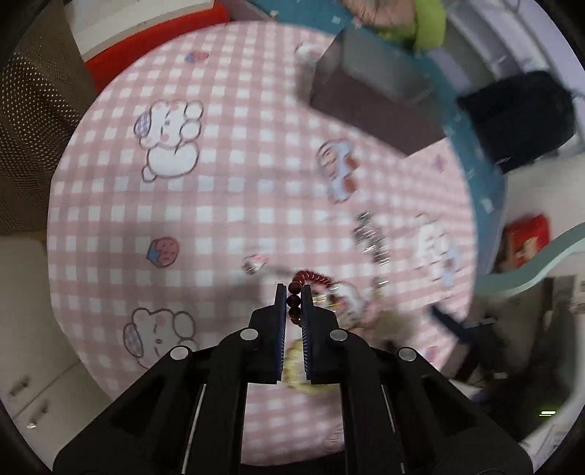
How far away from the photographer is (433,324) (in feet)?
0.779

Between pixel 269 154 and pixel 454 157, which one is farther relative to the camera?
pixel 454 157

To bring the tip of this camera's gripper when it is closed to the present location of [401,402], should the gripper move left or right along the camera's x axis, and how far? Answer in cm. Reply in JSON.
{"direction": "right", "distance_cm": 3.1}

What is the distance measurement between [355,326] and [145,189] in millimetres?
215

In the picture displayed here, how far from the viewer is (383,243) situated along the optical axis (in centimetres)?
21.5

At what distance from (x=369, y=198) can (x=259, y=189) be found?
4.34 inches

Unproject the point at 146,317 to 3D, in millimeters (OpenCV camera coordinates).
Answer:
(-108, 61, 133)

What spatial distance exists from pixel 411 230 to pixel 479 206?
1.009 metres

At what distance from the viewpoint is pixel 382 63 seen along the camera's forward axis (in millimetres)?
194

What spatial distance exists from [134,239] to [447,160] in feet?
1.379

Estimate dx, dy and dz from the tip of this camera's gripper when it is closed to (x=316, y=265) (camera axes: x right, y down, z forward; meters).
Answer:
(0.019, -0.009, 0.055)

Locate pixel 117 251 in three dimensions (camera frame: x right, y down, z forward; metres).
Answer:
(-0.131, 0.013, 0.130)

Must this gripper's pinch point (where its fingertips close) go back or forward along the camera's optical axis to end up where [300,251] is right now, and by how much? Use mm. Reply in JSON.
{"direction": "forward", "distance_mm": 51}

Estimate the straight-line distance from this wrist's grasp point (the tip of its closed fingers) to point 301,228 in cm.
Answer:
6.8

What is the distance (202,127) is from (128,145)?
2.63 inches

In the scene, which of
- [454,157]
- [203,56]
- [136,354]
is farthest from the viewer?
[454,157]

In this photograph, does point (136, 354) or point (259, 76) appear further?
point (259, 76)

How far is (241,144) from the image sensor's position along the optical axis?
17.3cm

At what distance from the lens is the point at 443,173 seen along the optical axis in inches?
10.95

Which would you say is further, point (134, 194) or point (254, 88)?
point (254, 88)

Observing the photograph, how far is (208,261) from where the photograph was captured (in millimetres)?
155

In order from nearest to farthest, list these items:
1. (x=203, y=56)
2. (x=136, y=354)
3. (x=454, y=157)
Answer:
(x=136, y=354) < (x=203, y=56) < (x=454, y=157)

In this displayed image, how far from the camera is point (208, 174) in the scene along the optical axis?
0.162 metres

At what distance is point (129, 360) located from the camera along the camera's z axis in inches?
4.74

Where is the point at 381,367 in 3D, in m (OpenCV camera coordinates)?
(0.030, 0.045, 0.062)

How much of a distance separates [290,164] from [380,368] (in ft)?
0.548

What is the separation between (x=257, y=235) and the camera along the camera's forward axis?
171 millimetres
